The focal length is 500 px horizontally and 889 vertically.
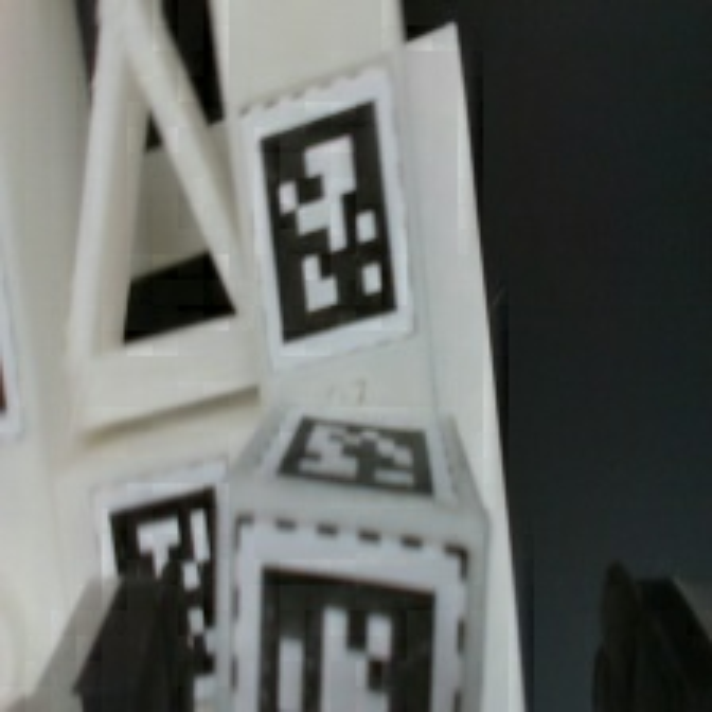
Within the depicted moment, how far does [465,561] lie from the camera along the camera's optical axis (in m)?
0.06

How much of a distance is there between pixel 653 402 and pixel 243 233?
15.8 centimetres

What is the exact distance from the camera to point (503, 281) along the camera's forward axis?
179 mm

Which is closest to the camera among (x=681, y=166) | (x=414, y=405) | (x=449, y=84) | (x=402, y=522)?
(x=402, y=522)

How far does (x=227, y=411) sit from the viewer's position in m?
0.10

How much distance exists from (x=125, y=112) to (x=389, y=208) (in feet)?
0.19

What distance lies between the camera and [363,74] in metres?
0.09

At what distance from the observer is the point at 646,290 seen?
0.18 metres

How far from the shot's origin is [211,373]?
0.329ft

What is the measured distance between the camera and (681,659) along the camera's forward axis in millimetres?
70

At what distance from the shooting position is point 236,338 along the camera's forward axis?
0.327 feet

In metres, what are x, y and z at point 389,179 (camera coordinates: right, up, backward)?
(0.005, 0.017, -0.088)

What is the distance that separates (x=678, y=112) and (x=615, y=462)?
7.2cm

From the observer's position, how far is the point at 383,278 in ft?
0.29

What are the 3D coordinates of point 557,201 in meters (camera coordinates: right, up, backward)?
(0.069, 0.029, -0.176)

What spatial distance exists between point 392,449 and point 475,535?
0.056ft

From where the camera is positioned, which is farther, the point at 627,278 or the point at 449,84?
the point at 627,278

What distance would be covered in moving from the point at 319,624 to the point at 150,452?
51 mm

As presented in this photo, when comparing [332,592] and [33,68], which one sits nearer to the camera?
[332,592]

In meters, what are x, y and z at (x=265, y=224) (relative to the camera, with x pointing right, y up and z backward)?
(-0.017, 0.013, -0.090)

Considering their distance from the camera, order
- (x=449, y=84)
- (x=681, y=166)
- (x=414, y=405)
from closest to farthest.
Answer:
(x=414, y=405)
(x=449, y=84)
(x=681, y=166)

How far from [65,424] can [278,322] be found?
0.156 ft
